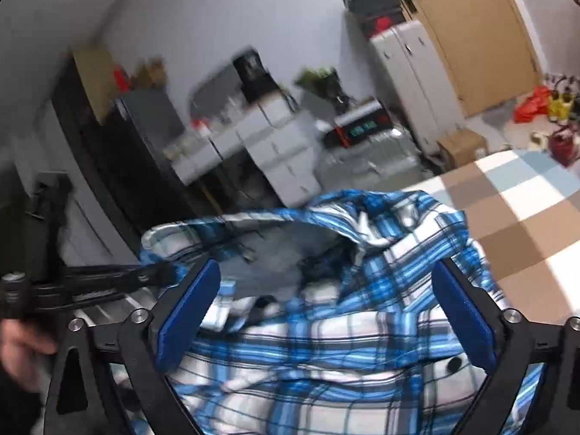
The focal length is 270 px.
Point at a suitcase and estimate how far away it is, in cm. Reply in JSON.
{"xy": [384, 163], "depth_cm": 109.6}
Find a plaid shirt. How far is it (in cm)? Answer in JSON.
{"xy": [349, 360], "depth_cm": 16.8}
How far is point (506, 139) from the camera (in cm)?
109.4
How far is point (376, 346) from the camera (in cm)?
17.1
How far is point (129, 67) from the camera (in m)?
1.734
